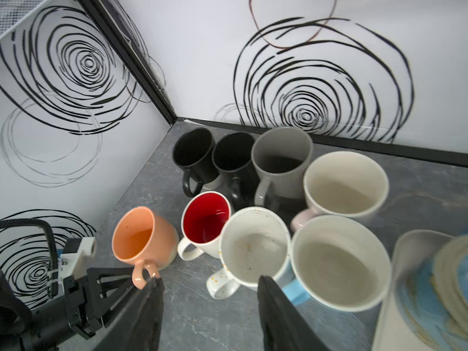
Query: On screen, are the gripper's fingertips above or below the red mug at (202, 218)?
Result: below
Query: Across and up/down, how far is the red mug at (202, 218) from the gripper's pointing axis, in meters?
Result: 0.010 meters left, then 0.139 meters down
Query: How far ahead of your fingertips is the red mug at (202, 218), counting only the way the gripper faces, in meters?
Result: 0.221 meters
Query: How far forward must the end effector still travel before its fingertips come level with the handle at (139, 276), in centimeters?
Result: 14.4 centimeters
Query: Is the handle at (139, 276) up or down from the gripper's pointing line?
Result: down
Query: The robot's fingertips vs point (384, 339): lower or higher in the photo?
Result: higher
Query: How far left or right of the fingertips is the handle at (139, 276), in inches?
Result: 4.2 inches left
